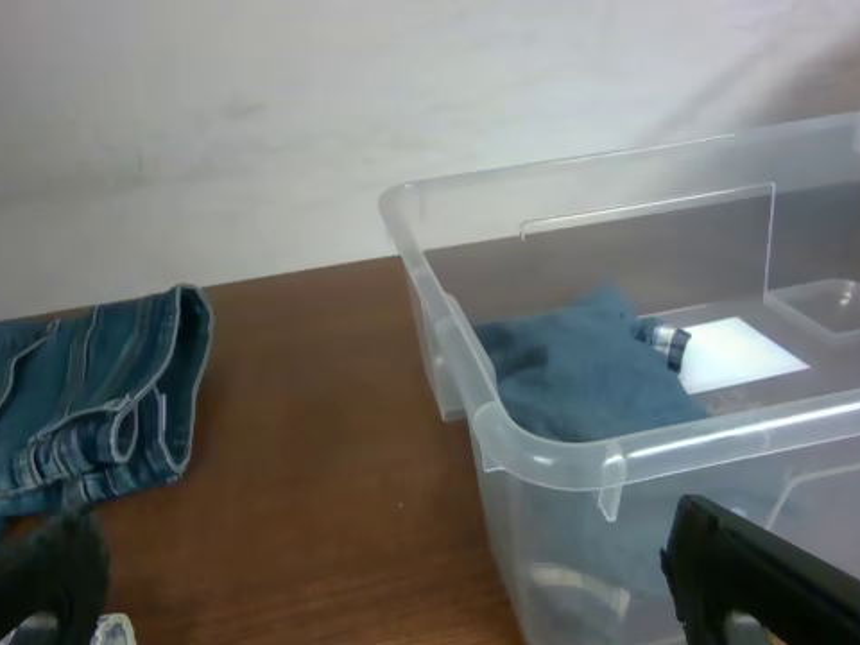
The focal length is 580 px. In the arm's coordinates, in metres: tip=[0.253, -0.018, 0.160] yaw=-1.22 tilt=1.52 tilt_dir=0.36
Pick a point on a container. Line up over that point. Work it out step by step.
Container: at (606, 459)
Where the gripper would land: below the image
Error right in the image ≈ 0.048 m
Error up in the image ≈ 0.036 m
Image right, in the arm's axes = (cos(yaw), sin(yaw)) = (cos(-1.22), sin(-1.22)) = (0.344, -0.939)
Image up, in the arm's axes = (-sin(yaw), cos(yaw)) = (0.939, 0.344)
Move = error right * image right + error up * image up = 0.048 * (0.344, -0.939) + 0.036 * (0.939, 0.344) = (0.050, -0.033) m
New position = tip + move = (0.253, -0.018) + (0.050, -0.033) = (0.303, -0.051) m
Distance to move = sqrt(0.050^2 + (-0.033)^2) = 0.060 m
Lined up before the move (within 0.02 m)? 0.060 >= 0.02, so no
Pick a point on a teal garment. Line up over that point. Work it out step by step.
Teal garment: at (579, 368)
Where the gripper would land: below the image
Error right in the image ≈ 0.091 m
Error up in the image ≈ 0.205 m
Image right, in the arm's axes = (cos(yaw), sin(yaw)) = (cos(-1.22), sin(-1.22)) = (0.344, -0.939)
Image up, in the arm's axes = (-sin(yaw), cos(yaw)) = (0.939, 0.344)
Move = error right * image right + error up * image up = 0.091 * (0.344, -0.939) + 0.205 * (0.939, 0.344) = (0.224, -0.015) m
New position = tip + move = (0.253, -0.018) + (0.224, -0.015) = (0.477, -0.033) m
Distance to move = sqrt(0.224^2 + (-0.015)^2) = 0.225 m
Lined up before the move (within 0.02 m)? 0.225 >= 0.02, so no
